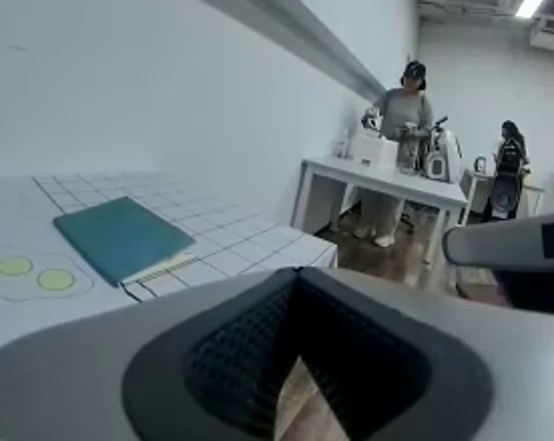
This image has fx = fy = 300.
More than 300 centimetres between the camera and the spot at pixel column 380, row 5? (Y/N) N
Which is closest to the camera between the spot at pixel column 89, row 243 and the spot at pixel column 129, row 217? The spot at pixel column 89, row 243
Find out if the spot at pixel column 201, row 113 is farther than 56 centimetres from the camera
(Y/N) Y
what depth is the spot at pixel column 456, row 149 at About 198.1 centimetres
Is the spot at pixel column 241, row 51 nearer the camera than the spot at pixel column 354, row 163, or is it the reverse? The spot at pixel column 241, row 51
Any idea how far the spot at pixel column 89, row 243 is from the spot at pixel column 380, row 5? About 221.5 centimetres
